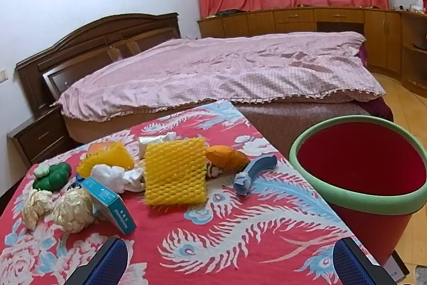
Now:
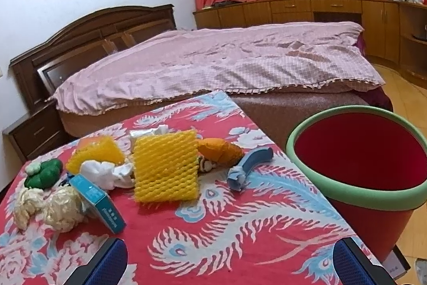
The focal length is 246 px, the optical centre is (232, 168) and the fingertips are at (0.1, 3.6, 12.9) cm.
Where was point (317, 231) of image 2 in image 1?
[318, 233]
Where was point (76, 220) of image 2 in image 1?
[86, 221]
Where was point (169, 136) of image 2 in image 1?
[178, 143]
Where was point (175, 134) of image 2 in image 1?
[184, 142]
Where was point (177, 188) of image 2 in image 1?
[186, 192]
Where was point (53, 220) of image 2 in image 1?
[64, 221]
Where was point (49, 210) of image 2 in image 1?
[61, 211]
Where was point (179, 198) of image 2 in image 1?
[188, 202]
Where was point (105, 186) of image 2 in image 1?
[116, 189]
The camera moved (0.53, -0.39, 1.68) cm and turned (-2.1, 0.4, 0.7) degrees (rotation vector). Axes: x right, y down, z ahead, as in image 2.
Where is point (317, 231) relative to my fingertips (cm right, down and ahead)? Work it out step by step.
In image 1: (318, 233)
Lens distortion: small
Corrected for the turn = (318, 233) rotated by (2.1, -0.4, -0.7) degrees = (316, 222)
Parallax in y = 222 - 231 = -9 px, too small to triangulate
Depth by eye ≈ 20.7 cm
Right of the camera ≈ 7.6 cm
Down from the camera ≈ 5.7 cm
From the fingertips = (right, down, depth) - fingertips = (7.6, 5.7, 20.7) - (0.1, 3.6, 12.9) = (7.5, 2.1, 7.8) cm
Would the fingertips close on that exact spot? no
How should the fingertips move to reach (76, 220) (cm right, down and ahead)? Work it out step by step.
In image 1: (86, 221)
Lens distortion: too large to triangulate
Depth by eye ≈ 26.1 cm
Right of the camera ≈ -19.8 cm
Down from the camera ≈ 6.6 cm
From the fingertips = (right, down, depth) - fingertips = (-19.8, 6.6, 26.1) - (0.1, 3.6, 12.9) = (-19.9, 3.0, 13.2) cm
Would the fingertips close on that exact spot? no
